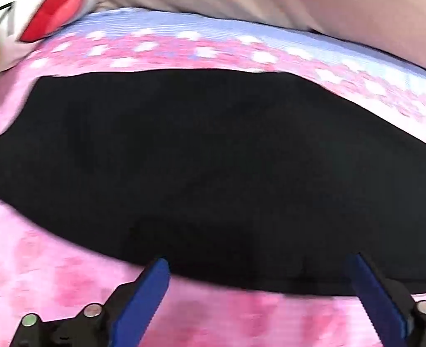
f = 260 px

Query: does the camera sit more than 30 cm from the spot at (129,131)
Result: Nope
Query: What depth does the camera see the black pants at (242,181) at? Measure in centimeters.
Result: 21.0 cm
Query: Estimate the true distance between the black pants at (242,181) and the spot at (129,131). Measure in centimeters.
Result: 11.9 cm
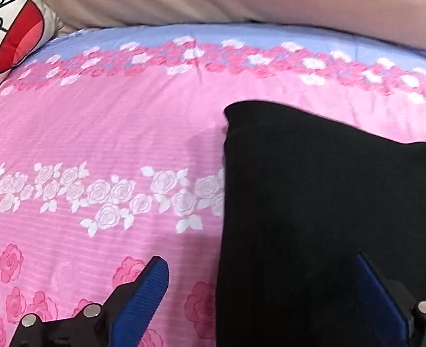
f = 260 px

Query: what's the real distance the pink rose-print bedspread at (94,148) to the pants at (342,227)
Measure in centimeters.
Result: 24.2 cm
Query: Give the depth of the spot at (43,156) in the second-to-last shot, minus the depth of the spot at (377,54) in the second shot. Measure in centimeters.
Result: -16.6 cm
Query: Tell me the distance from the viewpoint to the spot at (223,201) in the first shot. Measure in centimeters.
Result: 19.9 cm
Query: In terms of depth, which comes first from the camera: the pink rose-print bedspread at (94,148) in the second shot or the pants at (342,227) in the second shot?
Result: The pants
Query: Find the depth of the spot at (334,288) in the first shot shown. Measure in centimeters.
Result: 16.0 cm
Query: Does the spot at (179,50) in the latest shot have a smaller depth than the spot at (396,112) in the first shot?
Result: Nope
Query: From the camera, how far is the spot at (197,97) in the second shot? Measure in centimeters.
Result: 29.5 cm
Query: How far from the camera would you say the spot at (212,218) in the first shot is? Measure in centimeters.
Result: 19.1 cm
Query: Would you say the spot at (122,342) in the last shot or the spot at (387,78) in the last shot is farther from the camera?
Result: The spot at (387,78) in the last shot
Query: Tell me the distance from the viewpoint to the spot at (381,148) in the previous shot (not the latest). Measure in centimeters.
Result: 24.1 cm
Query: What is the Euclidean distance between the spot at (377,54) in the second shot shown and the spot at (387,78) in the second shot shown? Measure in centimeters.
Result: 9.5 cm
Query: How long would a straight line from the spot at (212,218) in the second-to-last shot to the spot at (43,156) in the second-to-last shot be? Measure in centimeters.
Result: 18.4 cm
